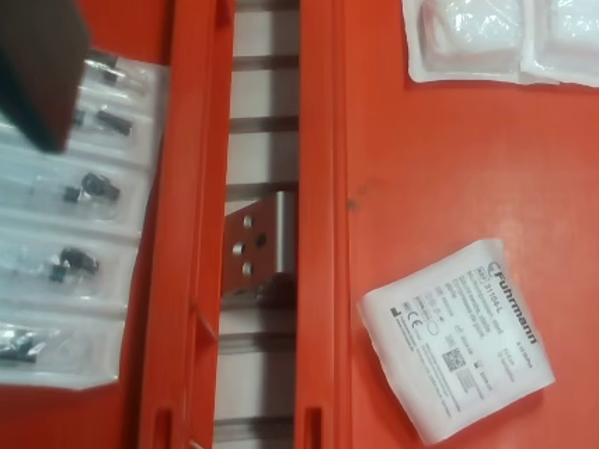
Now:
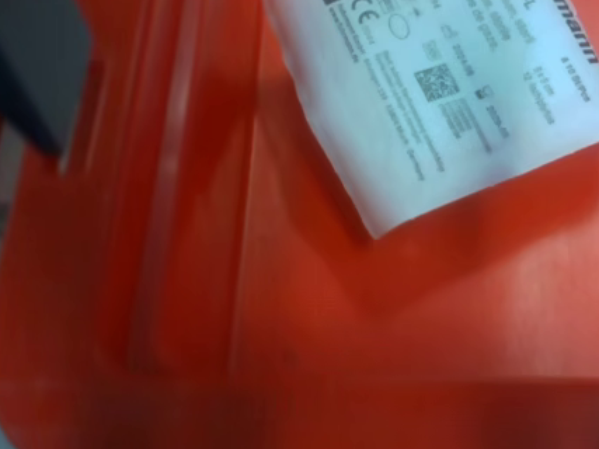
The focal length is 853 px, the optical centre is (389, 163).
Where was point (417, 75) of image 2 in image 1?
[443, 356]
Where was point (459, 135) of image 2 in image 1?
[467, 390]
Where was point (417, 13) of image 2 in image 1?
[441, 319]
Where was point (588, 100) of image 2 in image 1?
[531, 367]
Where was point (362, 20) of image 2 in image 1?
[413, 326]
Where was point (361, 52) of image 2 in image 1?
[414, 345]
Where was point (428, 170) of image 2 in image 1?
[452, 411]
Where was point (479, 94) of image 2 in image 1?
[475, 365]
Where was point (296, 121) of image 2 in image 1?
[374, 364]
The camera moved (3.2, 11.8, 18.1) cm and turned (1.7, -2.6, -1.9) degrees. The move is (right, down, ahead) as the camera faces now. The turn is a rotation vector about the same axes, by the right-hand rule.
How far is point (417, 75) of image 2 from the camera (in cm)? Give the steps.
In image 1: (443, 356)
Lens distortion: small
Without the rotation = (443, 356) rotated by (-1.7, 2.6, 1.9) degrees = (476, 386)
Parallax in y = 386 − 75 = 311 px
Pixels from centre = 386 − 163 = 223 px
Depth = (focal length × move down − pixels from centre × move ahead) / parallax = (853 × 11.8 − 223 × 18.1) / 311 = (10065.4 − 4036.3) / 311 = 6029.1 / 311 = 19.4 cm
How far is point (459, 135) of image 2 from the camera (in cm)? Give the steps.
In image 1: (467, 390)
Lens distortion: small
Without the rotation = (467, 390) rotated by (-1.7, 2.6, 1.9) degrees = (499, 422)
Parallax in y = 422 − 135 = 287 px
Pixels from centre = 422 − 163 = 259 px
Depth = (focal length × move down − pixels from centre × move ahead) / parallax = (853 × 11.8 − 259 × 18.1) / 287 = (10065.4 − 4687.9) / 287 = 5377.5 / 287 = 18.7 cm
